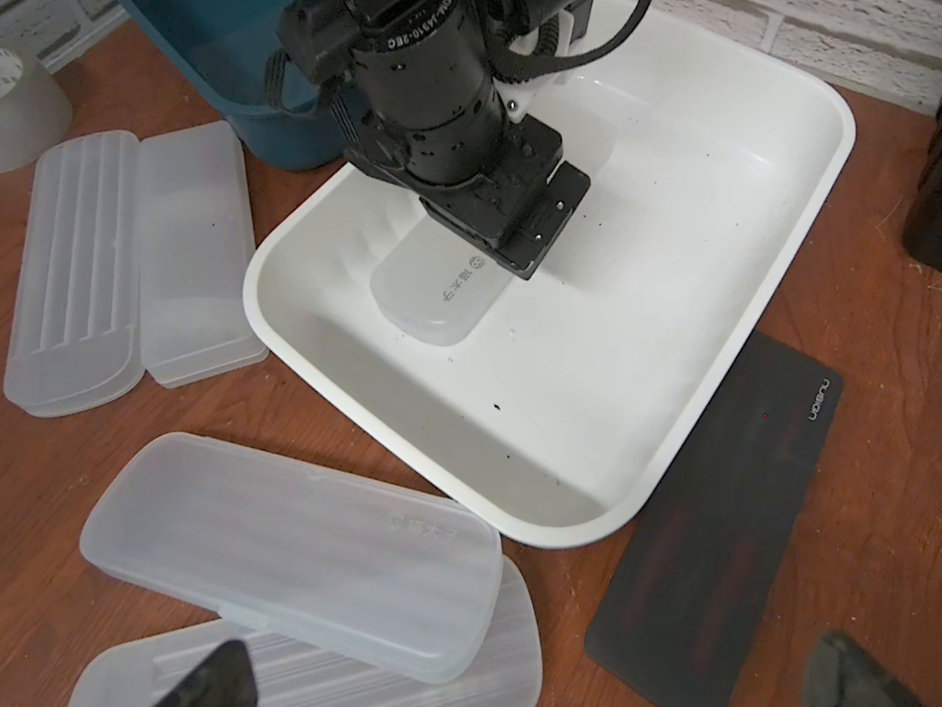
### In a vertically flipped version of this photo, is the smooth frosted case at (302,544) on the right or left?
left

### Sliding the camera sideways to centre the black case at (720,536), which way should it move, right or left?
right

